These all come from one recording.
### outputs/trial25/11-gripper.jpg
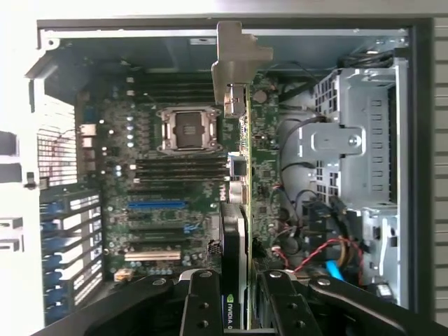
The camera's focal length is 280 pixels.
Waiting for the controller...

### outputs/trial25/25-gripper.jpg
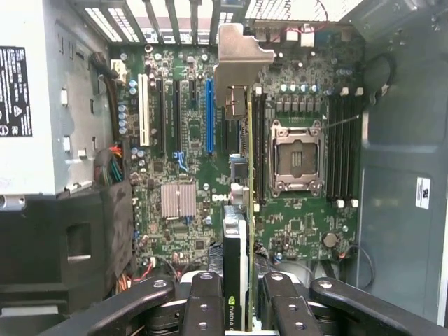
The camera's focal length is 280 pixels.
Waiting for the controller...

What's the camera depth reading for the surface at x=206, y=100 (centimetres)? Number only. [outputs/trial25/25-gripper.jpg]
35.0
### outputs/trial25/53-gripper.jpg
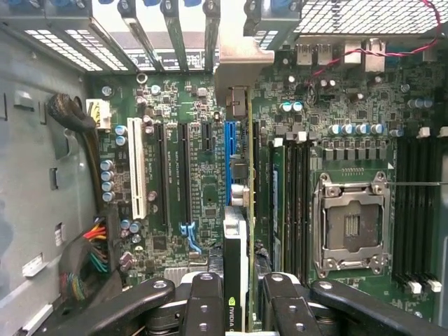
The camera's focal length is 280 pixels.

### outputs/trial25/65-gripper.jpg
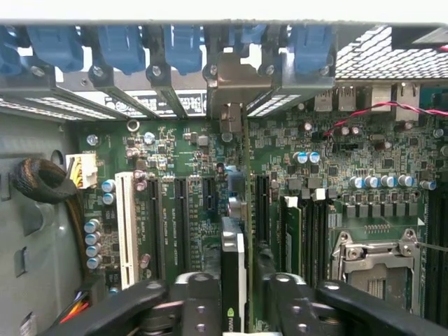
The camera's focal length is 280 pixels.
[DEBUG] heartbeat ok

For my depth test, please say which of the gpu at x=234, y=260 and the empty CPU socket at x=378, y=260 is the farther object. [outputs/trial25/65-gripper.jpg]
empty CPU socket
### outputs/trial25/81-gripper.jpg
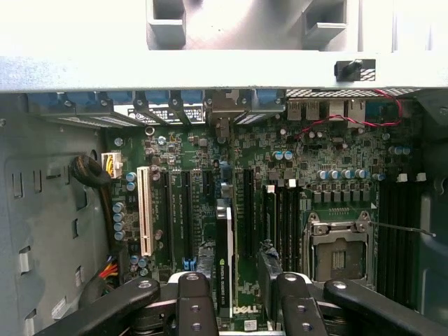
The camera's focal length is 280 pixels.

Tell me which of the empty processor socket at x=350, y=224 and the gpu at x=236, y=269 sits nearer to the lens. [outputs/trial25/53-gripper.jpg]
gpu
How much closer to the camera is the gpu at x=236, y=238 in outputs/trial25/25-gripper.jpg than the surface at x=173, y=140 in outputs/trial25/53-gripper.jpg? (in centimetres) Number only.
12.1
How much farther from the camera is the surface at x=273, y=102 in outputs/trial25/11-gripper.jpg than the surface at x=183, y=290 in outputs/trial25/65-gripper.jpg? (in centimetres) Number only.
34.8
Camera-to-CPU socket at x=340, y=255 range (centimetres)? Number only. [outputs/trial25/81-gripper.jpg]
28.9
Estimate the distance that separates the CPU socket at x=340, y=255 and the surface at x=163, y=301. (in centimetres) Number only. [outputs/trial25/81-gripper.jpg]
24.8
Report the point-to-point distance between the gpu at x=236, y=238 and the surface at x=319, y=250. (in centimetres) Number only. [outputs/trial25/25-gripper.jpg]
30.6
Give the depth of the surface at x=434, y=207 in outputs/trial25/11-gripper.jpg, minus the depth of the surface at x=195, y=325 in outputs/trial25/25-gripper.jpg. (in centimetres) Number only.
23.2
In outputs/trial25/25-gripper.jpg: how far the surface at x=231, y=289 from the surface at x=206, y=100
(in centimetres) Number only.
27.0
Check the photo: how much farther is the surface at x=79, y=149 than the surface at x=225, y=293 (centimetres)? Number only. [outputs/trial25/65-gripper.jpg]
6.5
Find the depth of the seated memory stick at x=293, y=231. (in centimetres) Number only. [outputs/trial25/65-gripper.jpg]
19.7
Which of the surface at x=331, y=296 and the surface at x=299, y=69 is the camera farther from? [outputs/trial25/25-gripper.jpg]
surface at x=299, y=69
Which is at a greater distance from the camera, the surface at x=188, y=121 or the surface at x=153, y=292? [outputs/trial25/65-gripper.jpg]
surface at x=188, y=121
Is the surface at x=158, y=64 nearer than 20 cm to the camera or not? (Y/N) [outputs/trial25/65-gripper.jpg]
Y
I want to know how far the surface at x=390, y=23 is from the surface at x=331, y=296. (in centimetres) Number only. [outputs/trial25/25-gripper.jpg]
29.2
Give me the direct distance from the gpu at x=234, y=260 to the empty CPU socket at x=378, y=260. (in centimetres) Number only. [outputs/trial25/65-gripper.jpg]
14.8
